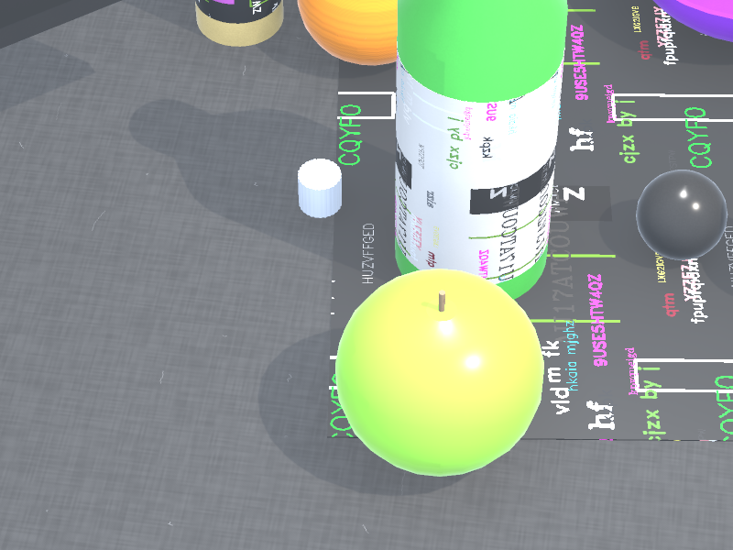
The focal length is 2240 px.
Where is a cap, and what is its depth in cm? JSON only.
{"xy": [320, 188], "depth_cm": 99.9}
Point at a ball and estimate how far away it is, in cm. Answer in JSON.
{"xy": [682, 214], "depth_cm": 96.6}
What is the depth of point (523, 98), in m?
0.886
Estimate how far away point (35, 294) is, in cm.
98.3
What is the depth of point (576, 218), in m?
1.011
